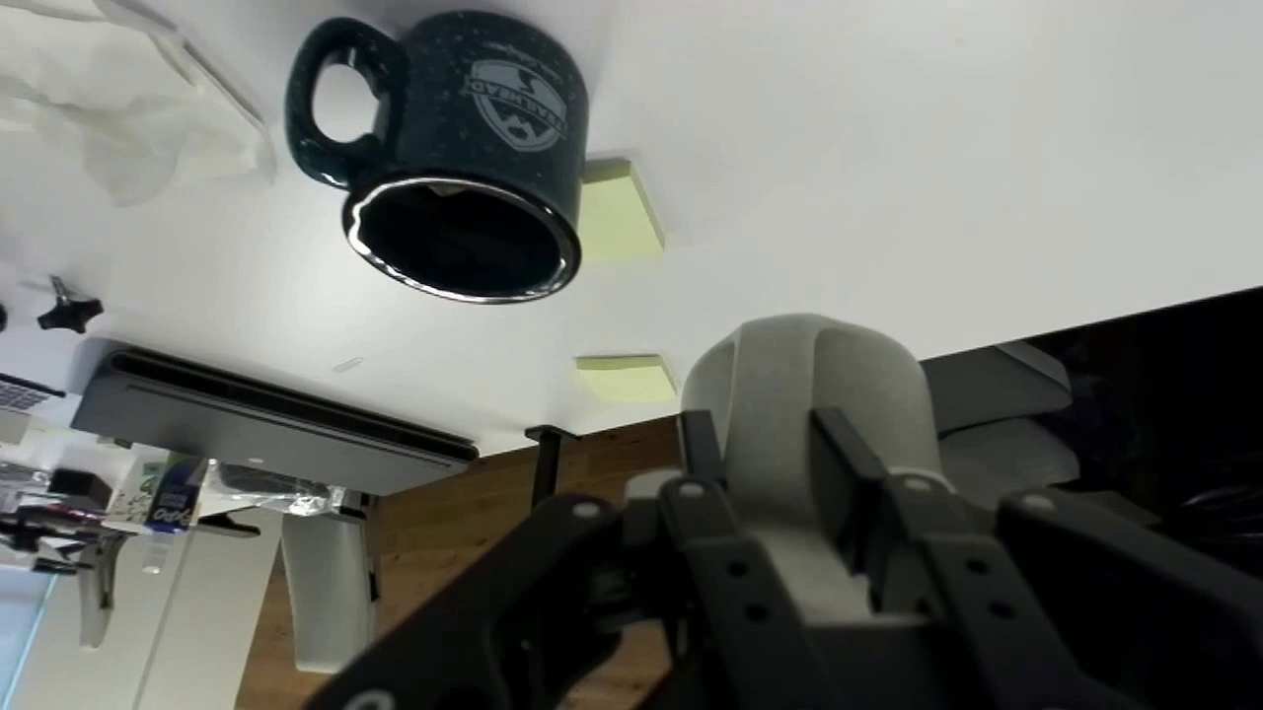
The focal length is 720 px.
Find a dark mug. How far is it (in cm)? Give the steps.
Pixel: (474, 118)
Endpoints: (289, 148), (584, 162)
Span in pixels = √((584 - 289)² + (162 - 148)²) = 295 px
Real span ≈ 11.9 cm
Distance = focal length · real span / span in pixels = 720 · 11.9 / 295 = 29.0 cm
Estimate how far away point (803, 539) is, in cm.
15.9
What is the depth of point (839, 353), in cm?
19.8
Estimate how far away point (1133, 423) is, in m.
1.33
